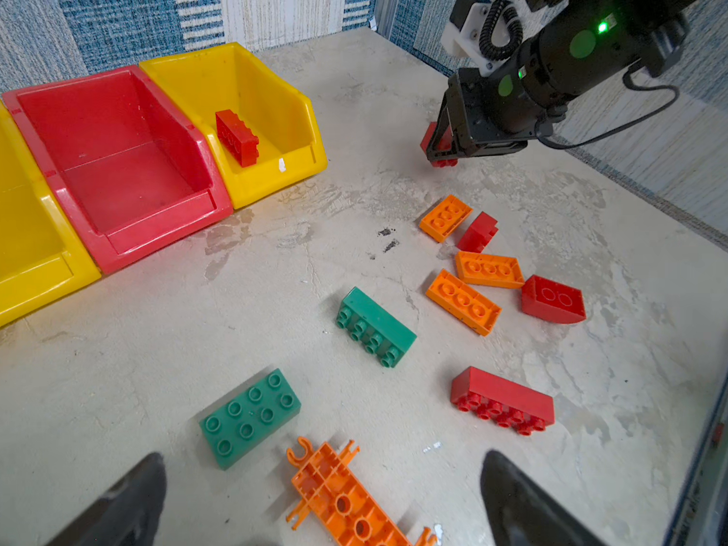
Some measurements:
1. Toward which side of the frame must the orange brick at (454, 296) be moved to get to the green brick at (248, 419)? Say left or right.
left
2. What should the robot do to move the green brick at (248, 419) to where the orange plate at (483, 270) is? Give the distances along the camera's left/right, up/down and forward/back. [mm]
217 right, 98 up, 111 forward
3. Is the green brick at (248, 419) too wide to fit between gripper fingers opened all the way to 20 mm?
Yes.
4. In this photo, which way must the green brick at (248, 419) travel vertically to reach the orange brick at (454, 296): up or down?
up
